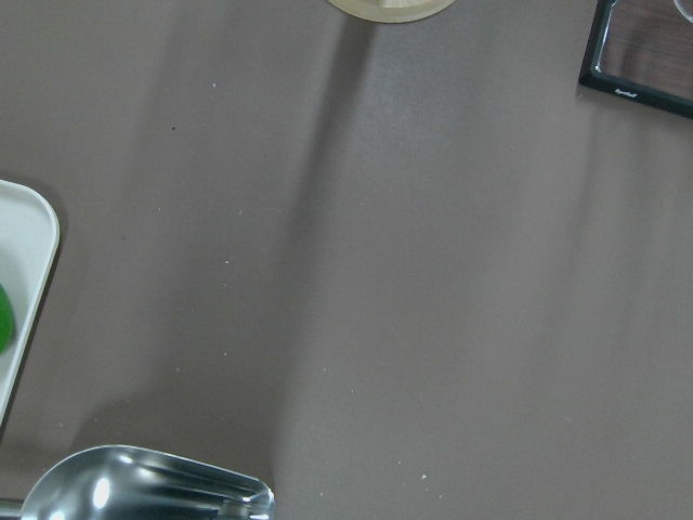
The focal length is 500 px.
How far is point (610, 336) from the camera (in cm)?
36.1
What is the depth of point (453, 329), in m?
0.358
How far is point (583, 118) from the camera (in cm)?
37.7
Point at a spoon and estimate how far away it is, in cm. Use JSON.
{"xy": [104, 482], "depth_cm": 30.4}
